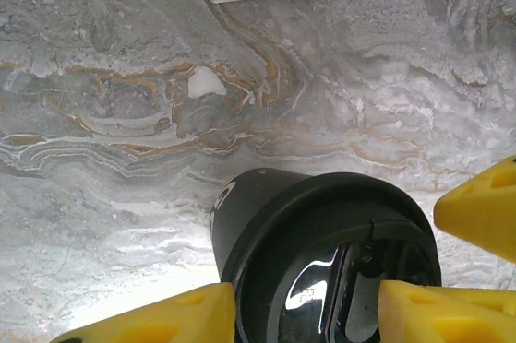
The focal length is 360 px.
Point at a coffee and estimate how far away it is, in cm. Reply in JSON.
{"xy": [305, 248], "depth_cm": 10.9}
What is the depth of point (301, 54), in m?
0.23
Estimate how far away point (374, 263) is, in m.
0.12
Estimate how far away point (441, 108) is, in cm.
28.1
